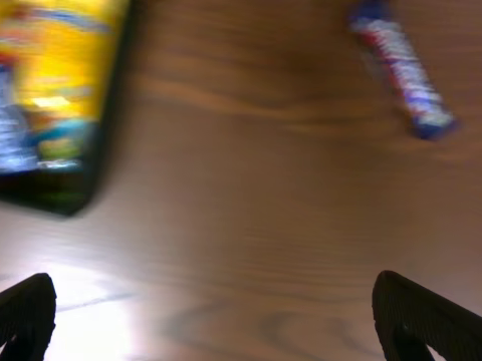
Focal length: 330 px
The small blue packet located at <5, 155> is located 21 centimeters from the end effector's fingertips.
